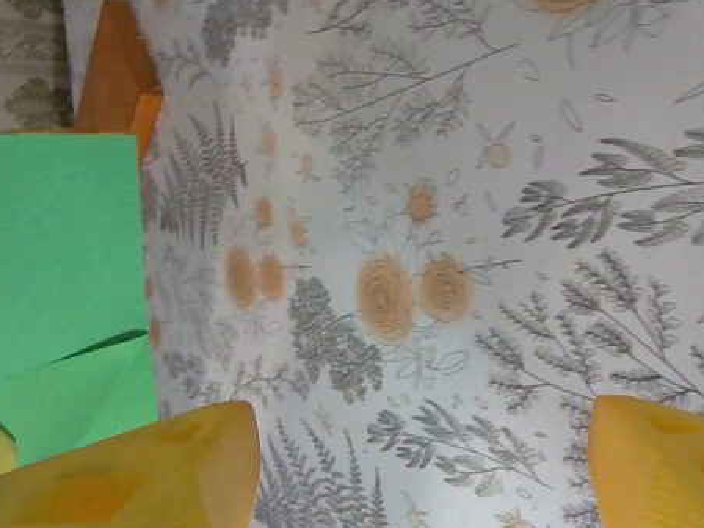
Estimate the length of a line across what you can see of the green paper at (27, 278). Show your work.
Real size ~ 10.0 cm
Opposite edges: (26, 137), (29, 370)
Apparent size = sqrt((29 - 26)**2 + (370 - 137)**2) = 233 px
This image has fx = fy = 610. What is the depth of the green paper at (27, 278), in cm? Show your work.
Depth = focal length * real size / apparent size = 610 * 10.0 / 233 = 26.2 cm
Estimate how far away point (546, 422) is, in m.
0.227
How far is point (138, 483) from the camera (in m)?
0.069
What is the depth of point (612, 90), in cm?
20.0
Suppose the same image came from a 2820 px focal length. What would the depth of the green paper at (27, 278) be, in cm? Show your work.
Depth = focal length * real size / apparent size = 2820 * 10.0 / 233 = 121.0 cm
